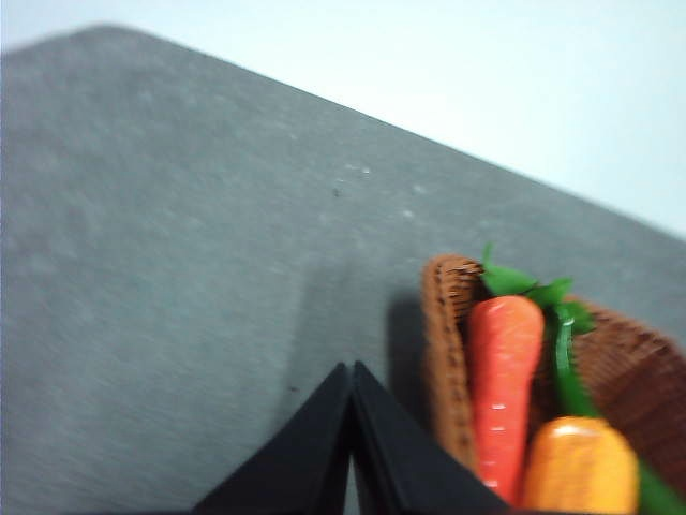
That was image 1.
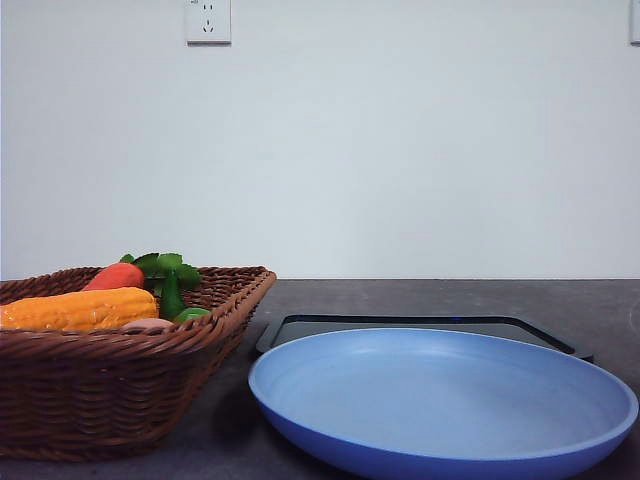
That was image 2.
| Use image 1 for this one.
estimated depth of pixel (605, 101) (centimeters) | 69.6 |
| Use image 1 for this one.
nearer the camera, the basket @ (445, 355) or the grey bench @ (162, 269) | basket |
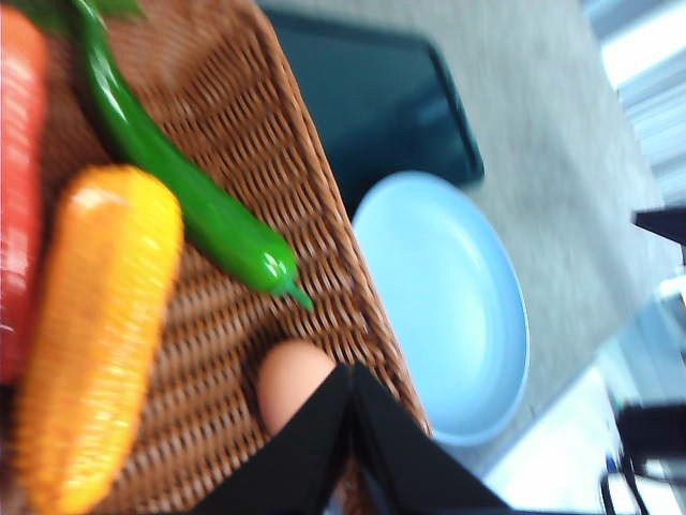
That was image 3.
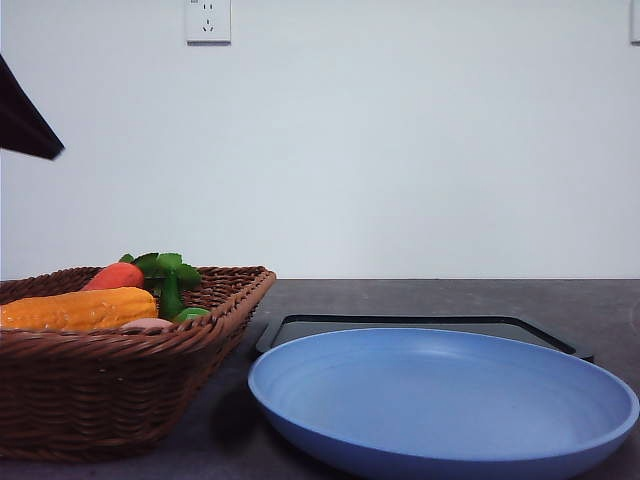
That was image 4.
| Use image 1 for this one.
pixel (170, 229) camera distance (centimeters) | 33.9 |
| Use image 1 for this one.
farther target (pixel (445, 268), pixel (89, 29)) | pixel (89, 29) |
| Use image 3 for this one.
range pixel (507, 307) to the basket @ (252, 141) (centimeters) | 27.8 |
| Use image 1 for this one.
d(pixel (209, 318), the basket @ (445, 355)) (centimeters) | 14.1 |
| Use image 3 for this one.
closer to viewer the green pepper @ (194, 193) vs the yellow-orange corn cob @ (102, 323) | yellow-orange corn cob |
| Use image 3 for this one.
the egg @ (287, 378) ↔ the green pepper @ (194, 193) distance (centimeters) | 10.4 |
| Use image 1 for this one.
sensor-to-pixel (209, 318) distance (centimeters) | 28.7 |
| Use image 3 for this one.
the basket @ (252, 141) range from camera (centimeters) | 28.1 |
